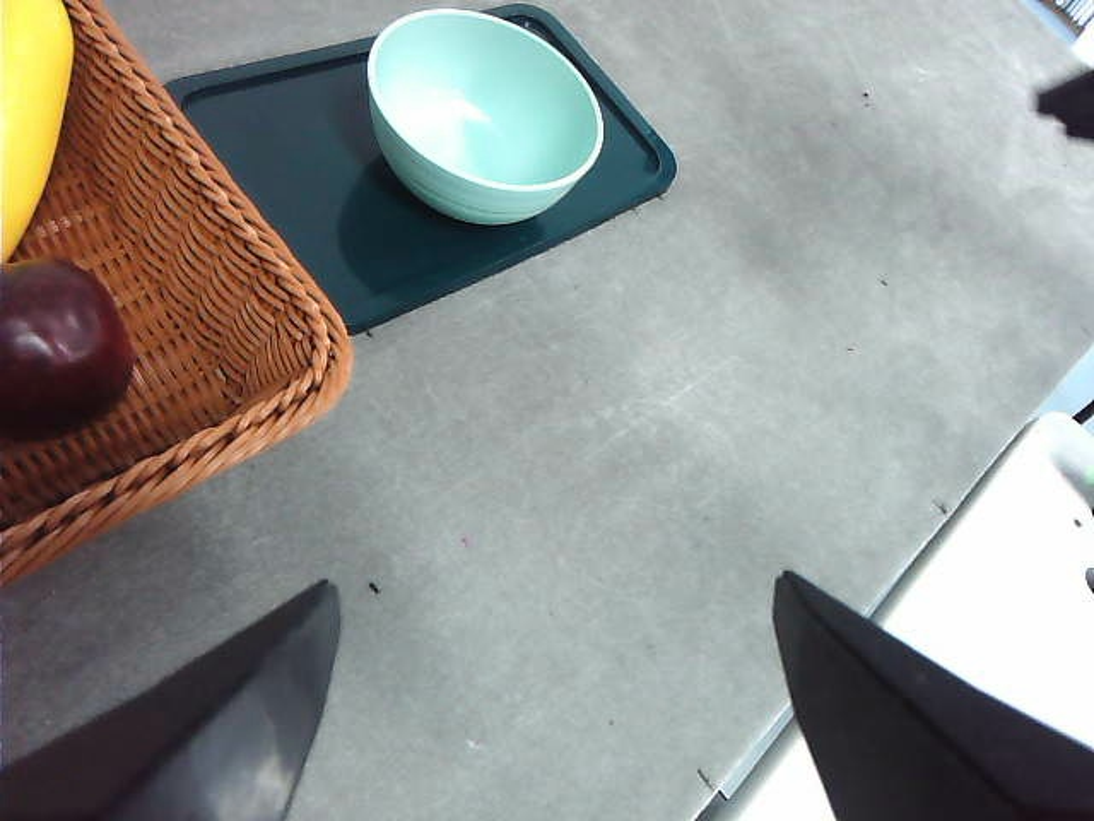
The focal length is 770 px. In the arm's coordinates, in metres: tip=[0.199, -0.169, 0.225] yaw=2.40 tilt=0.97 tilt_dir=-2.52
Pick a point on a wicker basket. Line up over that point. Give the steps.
Wicker basket: pixel (221, 325)
Spot straight below the gripper: (403, 785)
Offset right in the picture ≈ -0.098 m
Offset up in the picture ≈ 0.164 m
Picture right, in the arm's axes = (cos(yaw), sin(yaw)) = (cos(2.40), sin(2.40)) = (-0.737, 0.675)
Picture up, in the arm's axes = (-sin(yaw), cos(yaw)) = (-0.675, -0.737)
Move = offset right × picture right + offset up × picture up = -0.098 × (-0.737, 0.675) + 0.164 × (-0.675, -0.737) = (-0.038, -0.187) m
Goal = tip + move = (0.199, -0.169) + (-0.038, -0.187) = (0.161, -0.356) m
Distance to move = √((-0.038)² + (-0.187)²) = 0.191 m
Lined up already (within 0.02 m)? 0.191 ≥ 0.02, so no
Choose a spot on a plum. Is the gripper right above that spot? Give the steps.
Plum: pixel (55, 348)
Spot straight below the gripper: (403, 785)
Offset right in the picture ≈ -0.134 m
Offset up in the picture ≈ 0.114 m
Picture right, in the arm's axes = (cos(yaw), sin(yaw)) = (cos(2.40), sin(2.40)) = (-0.737, 0.675)
Picture up, in the arm's axes = (-sin(yaw), cos(yaw)) = (-0.675, -0.737)
Move = offset right × picture right + offset up × picture up = -0.134 × (-0.737, 0.675) + 0.114 × (-0.675, -0.737) = (0.022, -0.174) m
Goal = tip + move = (0.199, -0.169) + (0.022, -0.174) = (0.221, -0.343) m
Distance to move = √(0.022² + (-0.174)²) = 0.175 m
Lined up (within 0.02 m)? 0.175 ≥ 0.02, so no
